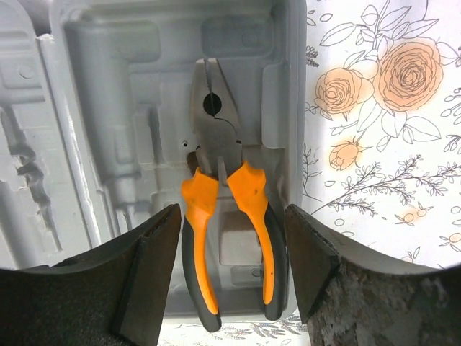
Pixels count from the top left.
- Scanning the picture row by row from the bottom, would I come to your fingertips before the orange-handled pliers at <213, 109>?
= yes
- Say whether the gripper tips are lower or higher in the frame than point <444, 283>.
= higher
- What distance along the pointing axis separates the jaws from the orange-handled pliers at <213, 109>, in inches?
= 1.2
